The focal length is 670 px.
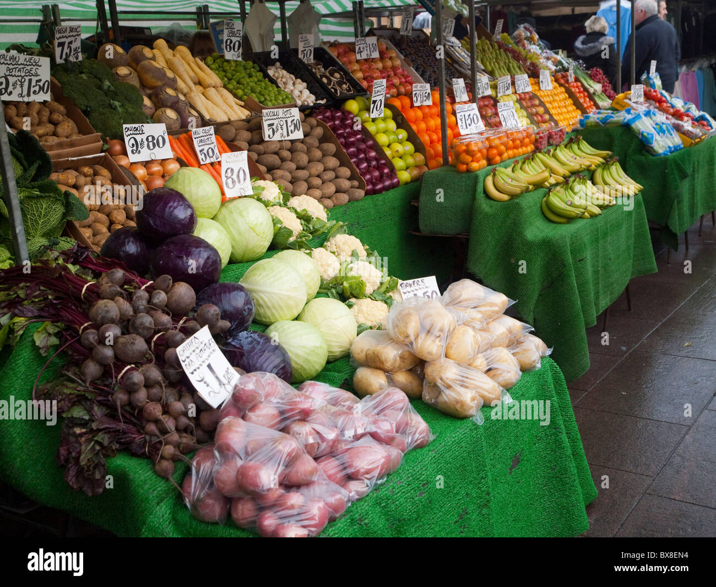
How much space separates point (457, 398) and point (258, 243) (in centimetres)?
125

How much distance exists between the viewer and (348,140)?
463 cm

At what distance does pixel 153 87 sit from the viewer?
4.18 m

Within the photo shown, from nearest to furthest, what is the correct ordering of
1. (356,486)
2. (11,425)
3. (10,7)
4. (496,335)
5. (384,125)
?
1. (356,486)
2. (11,425)
3. (496,335)
4. (384,125)
5. (10,7)

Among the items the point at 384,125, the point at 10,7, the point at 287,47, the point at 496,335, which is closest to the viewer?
the point at 496,335

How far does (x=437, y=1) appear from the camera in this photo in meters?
4.25

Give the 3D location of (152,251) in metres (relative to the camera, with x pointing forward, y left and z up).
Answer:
(2.39, 0.74, 0.15)

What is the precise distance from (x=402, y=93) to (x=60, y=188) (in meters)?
3.10

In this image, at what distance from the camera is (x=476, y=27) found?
283 inches

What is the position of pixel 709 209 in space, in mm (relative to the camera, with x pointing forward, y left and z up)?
(6633, -3496, 832)

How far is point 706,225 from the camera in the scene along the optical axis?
7.54 meters

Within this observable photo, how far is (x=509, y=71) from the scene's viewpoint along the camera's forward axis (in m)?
6.56

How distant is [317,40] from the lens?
578cm

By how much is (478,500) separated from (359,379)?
51 cm

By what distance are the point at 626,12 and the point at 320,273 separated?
7.34 metres

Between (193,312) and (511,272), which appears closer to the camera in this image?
(193,312)

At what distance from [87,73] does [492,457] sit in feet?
10.7

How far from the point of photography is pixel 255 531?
152cm

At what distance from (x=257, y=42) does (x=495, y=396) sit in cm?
427

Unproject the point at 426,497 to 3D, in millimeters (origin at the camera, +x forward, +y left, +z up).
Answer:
(1754, -179, -536)

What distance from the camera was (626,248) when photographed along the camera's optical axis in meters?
4.61

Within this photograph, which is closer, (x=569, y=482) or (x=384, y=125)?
(x=569, y=482)

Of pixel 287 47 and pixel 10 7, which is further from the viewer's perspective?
pixel 10 7
